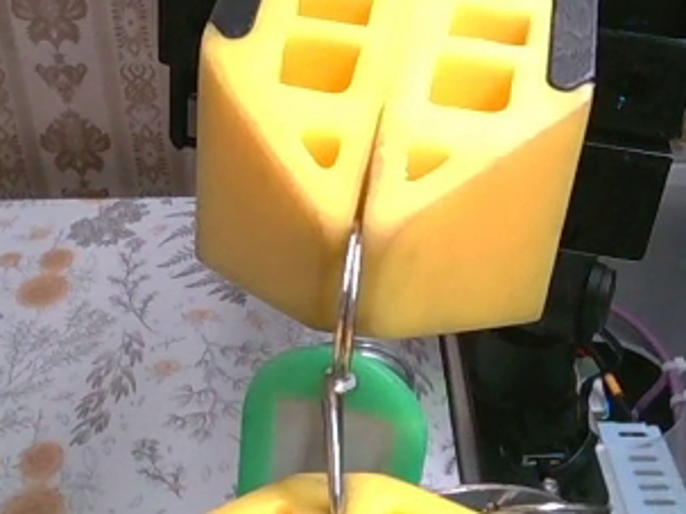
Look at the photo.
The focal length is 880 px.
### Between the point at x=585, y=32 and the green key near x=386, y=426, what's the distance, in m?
The distance is about 0.06 m.

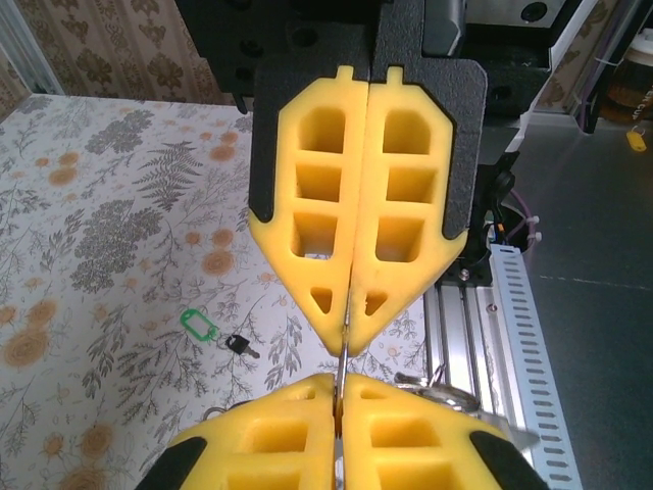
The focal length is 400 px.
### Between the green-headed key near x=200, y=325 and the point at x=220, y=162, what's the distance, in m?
The distance is about 0.28 m.

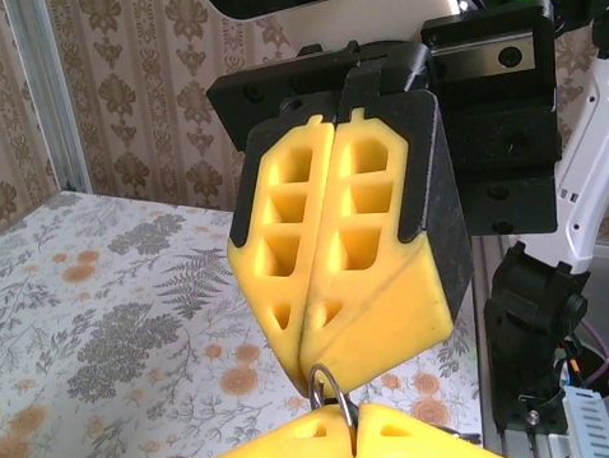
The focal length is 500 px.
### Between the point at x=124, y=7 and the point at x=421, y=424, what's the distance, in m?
The distance is about 0.85 m.

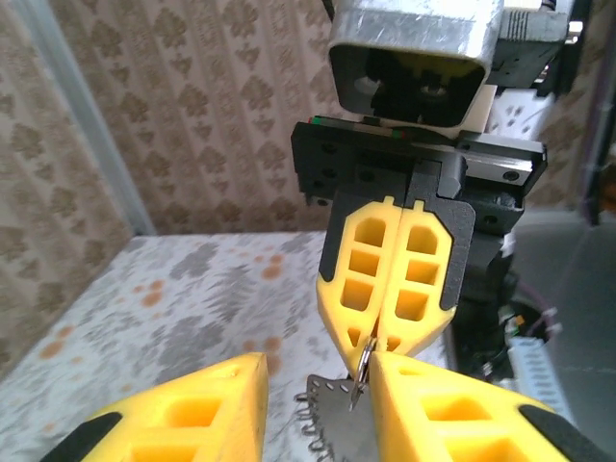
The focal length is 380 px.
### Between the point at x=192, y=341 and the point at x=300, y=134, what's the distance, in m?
The distance is about 0.56 m.

